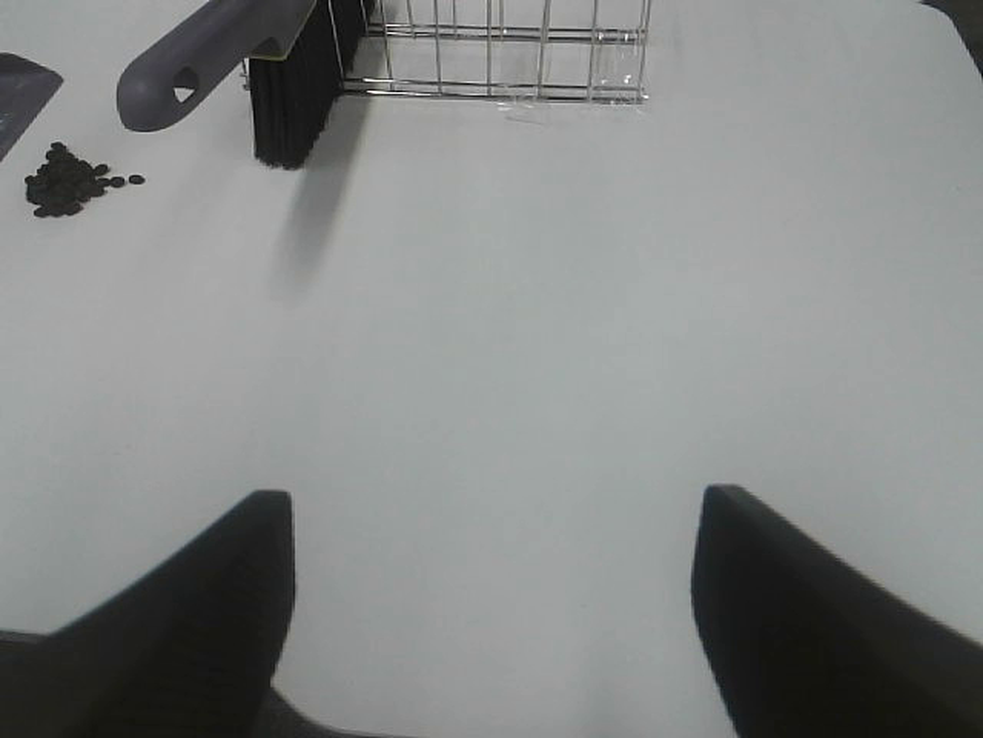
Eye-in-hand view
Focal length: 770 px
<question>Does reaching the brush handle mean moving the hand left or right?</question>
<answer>Left</answer>
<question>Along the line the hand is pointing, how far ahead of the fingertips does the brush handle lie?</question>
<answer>33 centimetres</answer>
